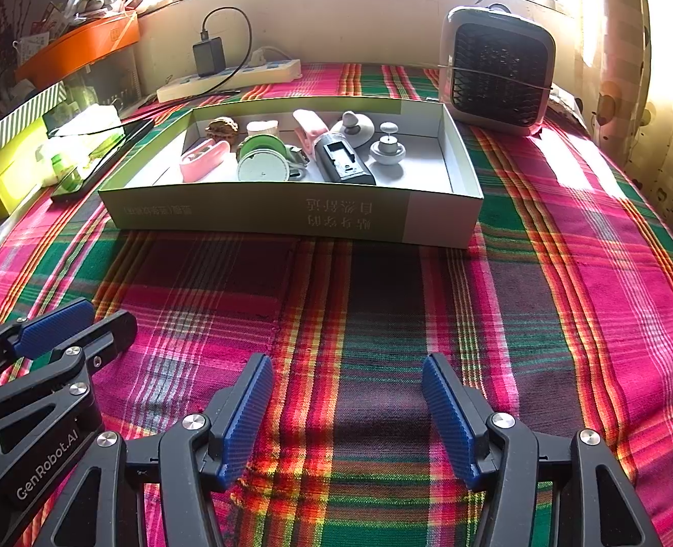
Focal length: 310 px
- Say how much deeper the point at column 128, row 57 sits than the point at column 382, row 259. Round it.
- About 10 inches.
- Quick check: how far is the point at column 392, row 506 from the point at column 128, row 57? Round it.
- About 30 inches.
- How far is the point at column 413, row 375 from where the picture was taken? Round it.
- About 5 inches.
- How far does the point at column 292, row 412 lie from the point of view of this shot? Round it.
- About 4 inches.
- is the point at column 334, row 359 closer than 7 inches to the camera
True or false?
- True.
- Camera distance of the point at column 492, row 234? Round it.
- About 7 inches.
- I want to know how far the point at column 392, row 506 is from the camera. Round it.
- About 3 inches.
